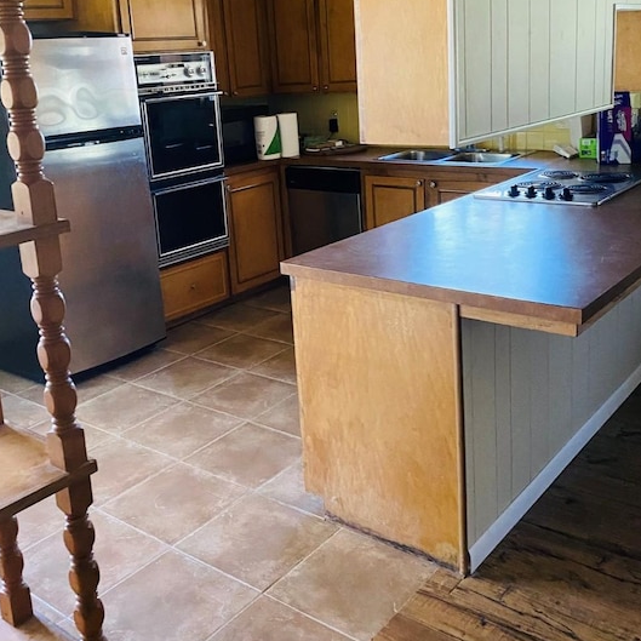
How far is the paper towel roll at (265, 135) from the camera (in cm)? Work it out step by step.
Edges: (263, 115), (270, 160)
Actual size ~ 29.3 cm
Size in pixels = sqrt((270 - 263)**2 + (160 - 115)**2) = 46 px
Focal length ~ 780 px
Depth = focal length * actual size / size in pixels = 780 * 29.3 / 46 = 496.8 cm
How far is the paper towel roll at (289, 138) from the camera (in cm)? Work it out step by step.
Edges: (287, 113), (292, 158)
Actual size ~ 30.2 cm
Size in pixels = sqrt((292 - 287)**2 + (158 - 113)**2) = 45 px
Depth = focal length * actual size / size in pixels = 780 * 30.2 / 45 = 523.5 cm
